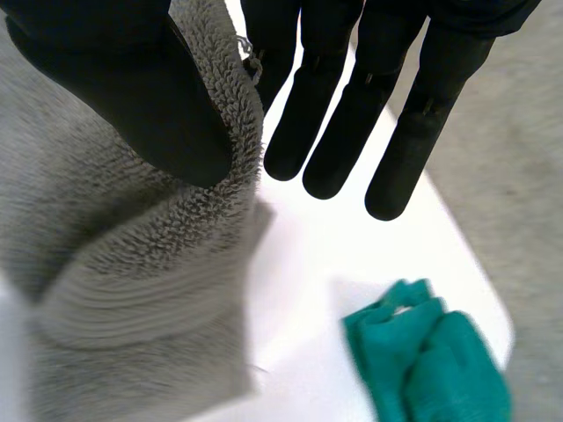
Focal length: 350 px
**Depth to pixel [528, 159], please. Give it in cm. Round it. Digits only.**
55

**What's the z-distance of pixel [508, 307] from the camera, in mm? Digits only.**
631

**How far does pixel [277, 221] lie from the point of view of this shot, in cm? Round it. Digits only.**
39

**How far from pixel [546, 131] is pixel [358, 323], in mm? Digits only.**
437

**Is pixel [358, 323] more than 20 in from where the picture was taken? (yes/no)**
No

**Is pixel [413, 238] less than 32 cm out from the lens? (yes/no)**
No

